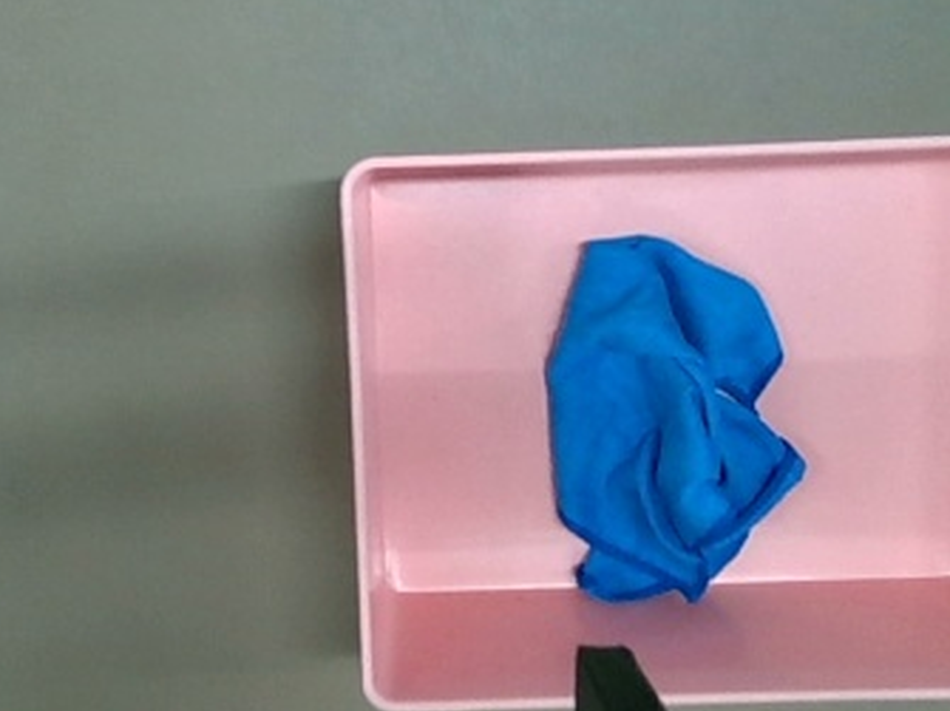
1. In the direction the gripper is pointing, how far off is the cloth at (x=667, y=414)?
A) 18.1 cm
B) 34.2 cm
B
2. How far ahead along the tool axis is the bin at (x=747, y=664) from the TCP?
A) 30.1 cm
B) 19.9 cm
A
3. Estimate the left/right move needed to align the gripper with the cloth.
A) left 17.4 cm
B) right 17.4 cm
B
4. For the bin, what's the left/right correction for the gripper?
A) right 20.0 cm
B) left 20.0 cm
A
